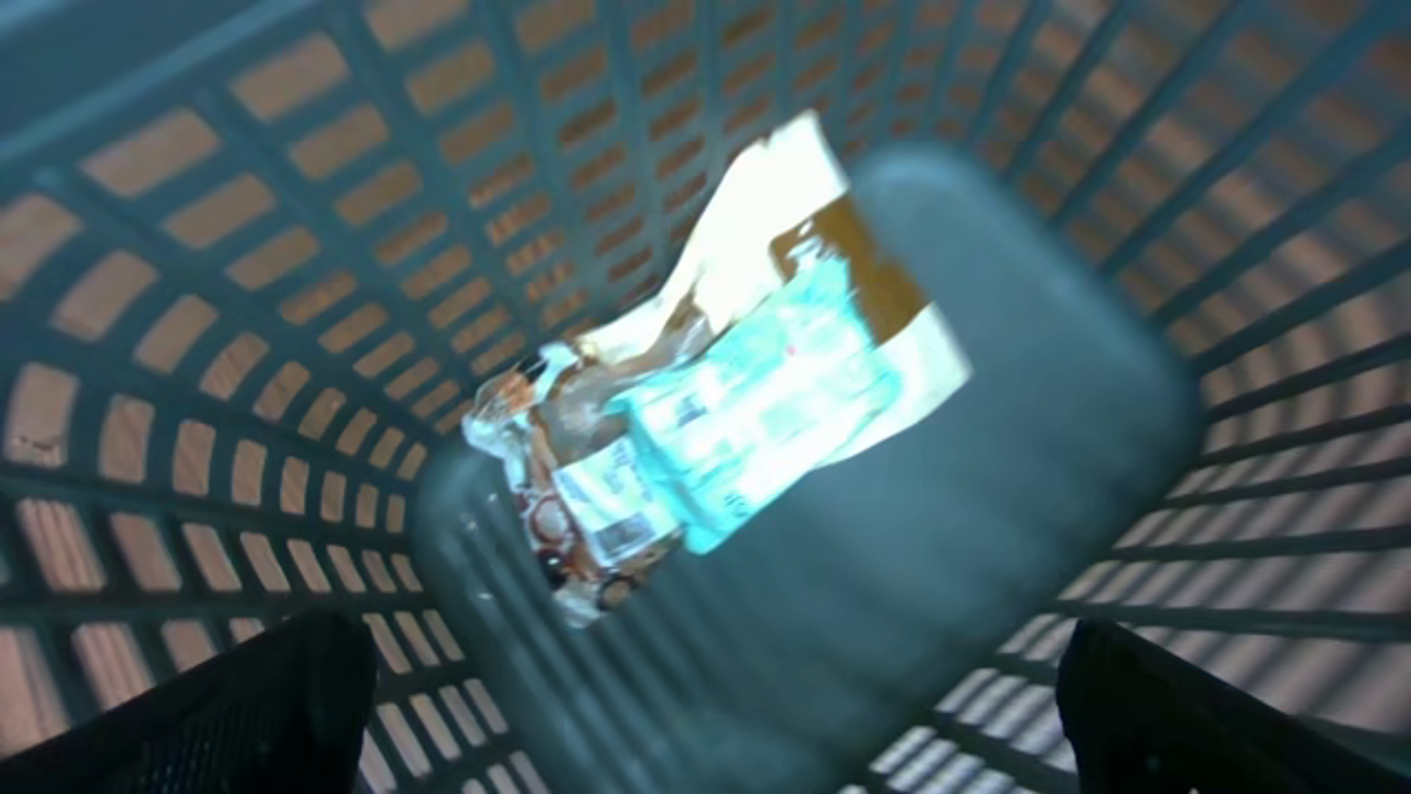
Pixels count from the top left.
the teal packet at (741,417) broader than 40 mm
True or false?
true
what length is the teal packet at (741,417)
[mm]
116
What's the z-distance of the teal packet at (741,417) from the camera? [mm]
306
